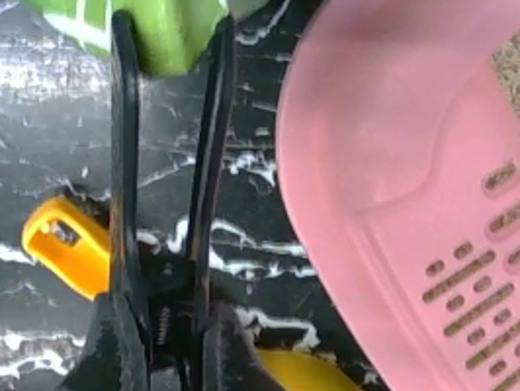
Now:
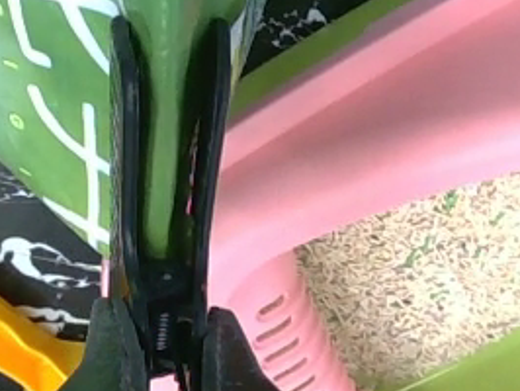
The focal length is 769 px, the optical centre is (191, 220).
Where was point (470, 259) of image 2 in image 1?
out of view
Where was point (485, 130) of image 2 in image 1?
out of view
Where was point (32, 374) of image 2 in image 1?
hidden
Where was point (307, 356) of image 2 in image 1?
out of view
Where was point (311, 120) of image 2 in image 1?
out of view
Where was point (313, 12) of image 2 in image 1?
out of view
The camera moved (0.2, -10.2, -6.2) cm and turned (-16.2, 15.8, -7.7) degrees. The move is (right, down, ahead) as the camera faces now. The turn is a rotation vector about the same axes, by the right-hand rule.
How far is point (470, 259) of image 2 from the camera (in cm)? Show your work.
In image 1: out of view, so can't triangulate
Depth by eye ≈ 38.1 cm
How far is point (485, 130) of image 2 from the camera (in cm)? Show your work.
In image 1: out of view, so can't triangulate
Depth by eye ≈ 22.2 cm
